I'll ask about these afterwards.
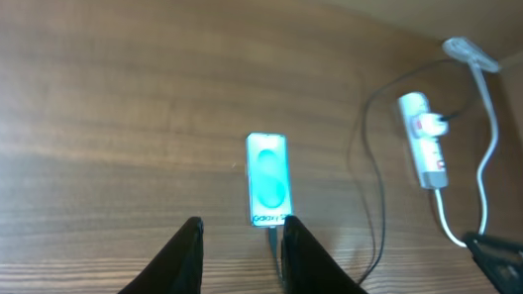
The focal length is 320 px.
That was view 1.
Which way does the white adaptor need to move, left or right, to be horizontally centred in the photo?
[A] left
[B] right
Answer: A
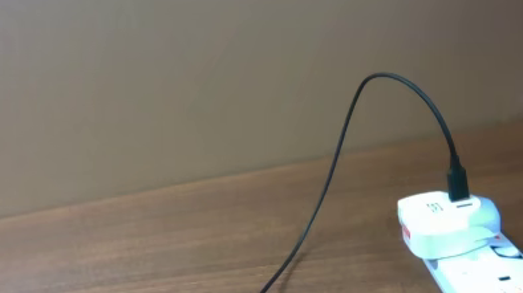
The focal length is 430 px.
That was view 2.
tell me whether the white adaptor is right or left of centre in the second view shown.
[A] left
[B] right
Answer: B
